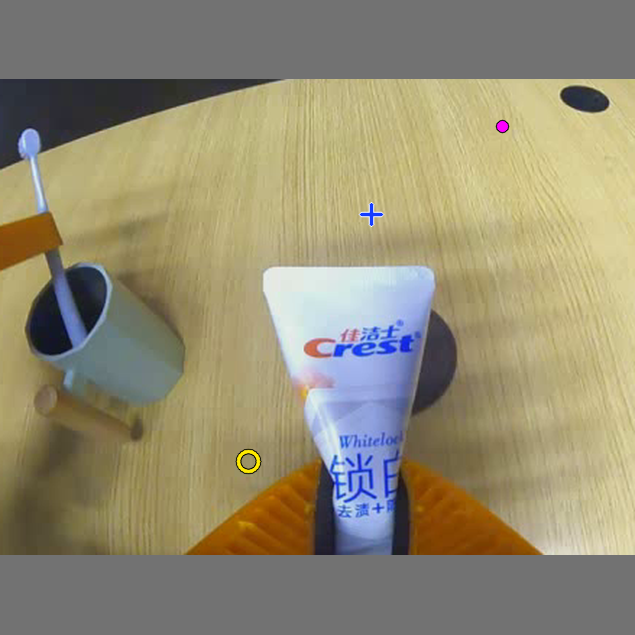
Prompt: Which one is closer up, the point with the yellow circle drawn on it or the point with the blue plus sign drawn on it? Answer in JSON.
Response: {"result": "point with the yellow circle drawn on it"}

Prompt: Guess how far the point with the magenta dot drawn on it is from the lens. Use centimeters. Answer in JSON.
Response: {"result_cm": 35.7}

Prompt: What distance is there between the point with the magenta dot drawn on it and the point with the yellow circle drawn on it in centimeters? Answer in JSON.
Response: {"result_cm": 37.1}

